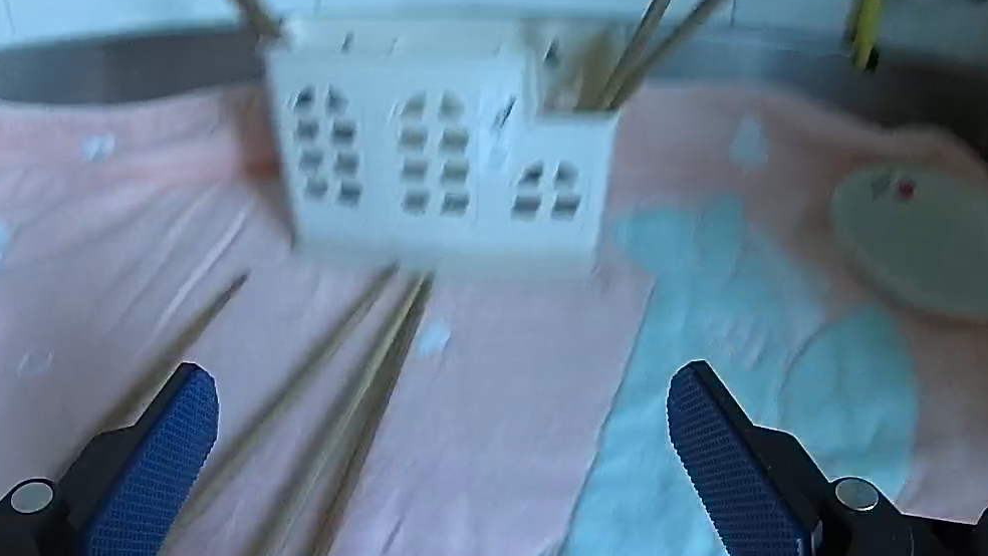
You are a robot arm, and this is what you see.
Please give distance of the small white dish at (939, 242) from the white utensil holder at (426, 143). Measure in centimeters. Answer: Approximately 38.9 cm.
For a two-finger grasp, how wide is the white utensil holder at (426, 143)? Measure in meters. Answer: I'd estimate 0.188 m.
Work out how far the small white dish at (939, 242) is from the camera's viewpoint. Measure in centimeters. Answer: Around 35.1 cm.
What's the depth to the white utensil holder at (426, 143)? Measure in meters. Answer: It's about 0.327 m away.
